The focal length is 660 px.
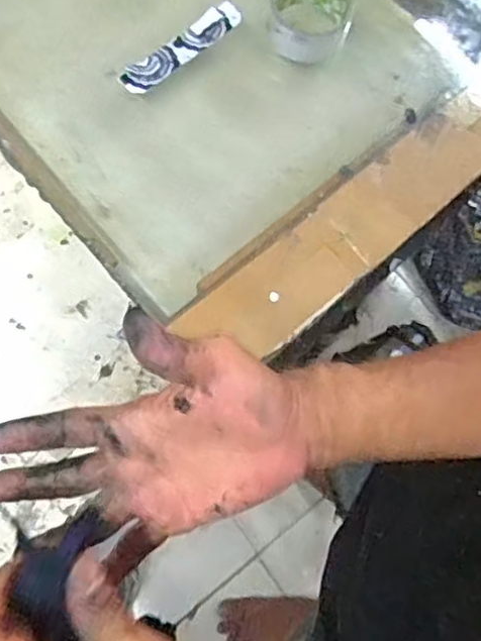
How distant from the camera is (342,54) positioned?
68.4 cm

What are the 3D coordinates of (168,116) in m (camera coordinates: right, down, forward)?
(-0.077, -0.220, 0.677)

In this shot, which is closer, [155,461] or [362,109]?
[155,461]

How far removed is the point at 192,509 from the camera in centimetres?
37.6

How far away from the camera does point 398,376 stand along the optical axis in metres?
0.39

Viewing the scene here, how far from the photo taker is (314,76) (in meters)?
0.69

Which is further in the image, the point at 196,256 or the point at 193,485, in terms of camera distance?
the point at 196,256

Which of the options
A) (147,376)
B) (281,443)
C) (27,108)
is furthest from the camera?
(27,108)

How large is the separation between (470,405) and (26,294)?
1.315ft

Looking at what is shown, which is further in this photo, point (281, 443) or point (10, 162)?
point (10, 162)

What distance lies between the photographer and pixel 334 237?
0.64 meters

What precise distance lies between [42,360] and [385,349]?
781 millimetres

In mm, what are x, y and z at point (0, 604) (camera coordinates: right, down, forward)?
(-105, 121, 300)

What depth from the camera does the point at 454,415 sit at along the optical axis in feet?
1.26

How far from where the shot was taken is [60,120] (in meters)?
0.65

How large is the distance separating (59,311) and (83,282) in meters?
0.04

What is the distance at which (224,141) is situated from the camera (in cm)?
68.8

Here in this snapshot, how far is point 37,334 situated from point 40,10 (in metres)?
0.38

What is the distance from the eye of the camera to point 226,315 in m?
0.61

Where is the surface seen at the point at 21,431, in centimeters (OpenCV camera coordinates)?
(-11.9, 5.9, 36.1)

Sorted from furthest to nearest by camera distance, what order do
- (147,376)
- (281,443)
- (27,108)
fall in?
(27,108) → (147,376) → (281,443)

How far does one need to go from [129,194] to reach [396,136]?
281mm

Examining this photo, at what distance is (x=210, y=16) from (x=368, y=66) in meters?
0.18
